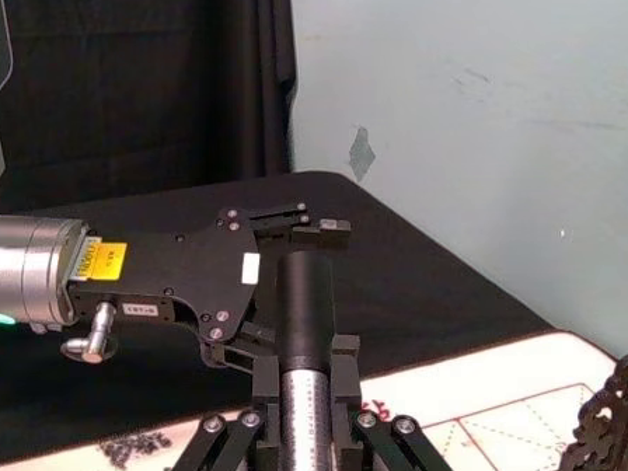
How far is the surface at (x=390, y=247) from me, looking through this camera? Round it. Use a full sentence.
The depth at the surface at (x=390, y=247) is 57 centimetres.
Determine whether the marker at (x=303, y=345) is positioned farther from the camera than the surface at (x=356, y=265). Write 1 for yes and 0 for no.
0
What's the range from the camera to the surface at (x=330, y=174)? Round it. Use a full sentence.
In this image, the depth of the surface at (x=330, y=174) is roughly 74 centimetres.
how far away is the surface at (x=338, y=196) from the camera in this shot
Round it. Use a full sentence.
Seen from the camera, the surface at (x=338, y=196) lies at a depth of 68 centimetres.
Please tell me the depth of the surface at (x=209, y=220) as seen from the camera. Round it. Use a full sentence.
From the viewpoint of this photo, the surface at (x=209, y=220) is 62 centimetres away.
